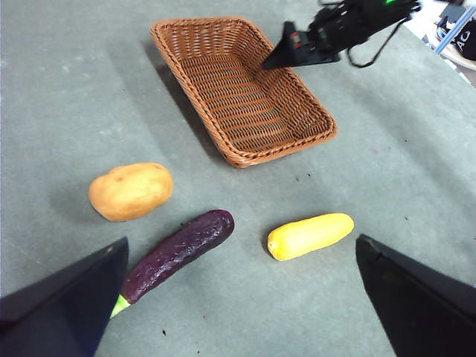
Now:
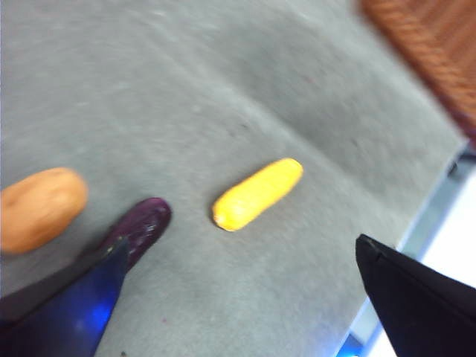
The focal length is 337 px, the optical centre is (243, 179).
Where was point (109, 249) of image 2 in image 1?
on the gripper
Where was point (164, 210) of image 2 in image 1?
[229, 222]
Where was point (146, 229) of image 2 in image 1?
[213, 233]
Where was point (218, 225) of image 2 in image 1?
[269, 251]
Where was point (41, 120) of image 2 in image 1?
[150, 124]
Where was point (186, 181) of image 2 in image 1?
[249, 206]
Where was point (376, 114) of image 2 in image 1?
[432, 200]
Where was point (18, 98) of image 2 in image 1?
[137, 102]
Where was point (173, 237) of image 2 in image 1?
[228, 249]
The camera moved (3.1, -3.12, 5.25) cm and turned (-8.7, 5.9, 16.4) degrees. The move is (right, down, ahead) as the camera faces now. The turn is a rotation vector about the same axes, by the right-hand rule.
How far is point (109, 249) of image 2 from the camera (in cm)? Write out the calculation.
Same point in image 1: it moves with the camera, so can't triangulate
Depth by eye ≈ 11.6 cm
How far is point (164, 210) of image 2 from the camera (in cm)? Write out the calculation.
Same point in image 1: (229, 222)
Lens distortion: small
With the camera's turn undone = (229, 222) rotated by (8.7, -5.9, -16.4) degrees = (200, 179)
Shift in x = 200 - 164 = 36 px
Pixels from centre = 200 - 243 = -43 px
Depth = (focal length · move right - pixels from centre · move ahead) / shift = (337 · 3.1 - (-43) · 5.25) / 36 = (1044.7 - (-225.75)) / 36 = 1270.45 / 36 = 35.3 cm
